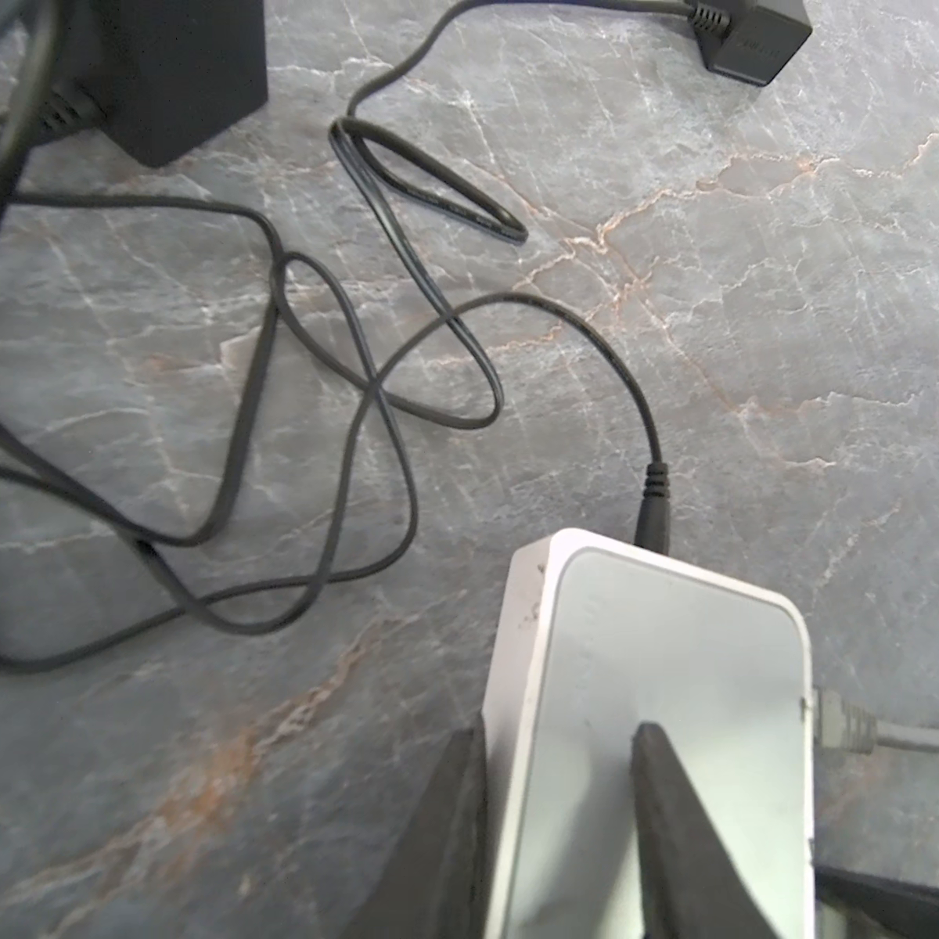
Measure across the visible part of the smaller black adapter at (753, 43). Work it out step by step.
True size ~ 4.0 cm
Edge pixels: (698, 43), (803, 43)
Apparent size = 803 - 698 = 105 px
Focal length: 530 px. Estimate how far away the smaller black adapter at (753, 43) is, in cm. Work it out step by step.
Depth = focal length * true size / apparent size = 530 * 4.0 / 105 = 20.2 cm
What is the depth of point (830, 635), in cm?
15.8
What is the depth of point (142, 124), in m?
0.10
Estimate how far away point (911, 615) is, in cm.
17.6
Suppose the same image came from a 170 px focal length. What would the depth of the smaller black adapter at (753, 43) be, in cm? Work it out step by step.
Depth = focal length * true size / apparent size = 170 * 4.0 / 105 = 6.5 cm
